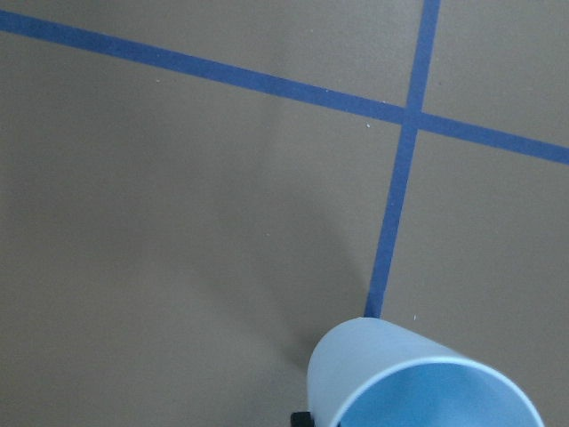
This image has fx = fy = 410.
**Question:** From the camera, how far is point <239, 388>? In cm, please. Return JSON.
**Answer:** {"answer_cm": 22.8}

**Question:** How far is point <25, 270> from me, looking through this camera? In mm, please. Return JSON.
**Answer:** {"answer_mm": 210}

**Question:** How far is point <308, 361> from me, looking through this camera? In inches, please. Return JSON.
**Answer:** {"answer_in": 9.2}

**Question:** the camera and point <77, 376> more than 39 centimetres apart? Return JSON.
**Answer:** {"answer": false}

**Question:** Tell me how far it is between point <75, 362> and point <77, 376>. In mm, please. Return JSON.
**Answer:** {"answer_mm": 8}

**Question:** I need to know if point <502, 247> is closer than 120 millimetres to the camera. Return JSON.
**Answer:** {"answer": false}

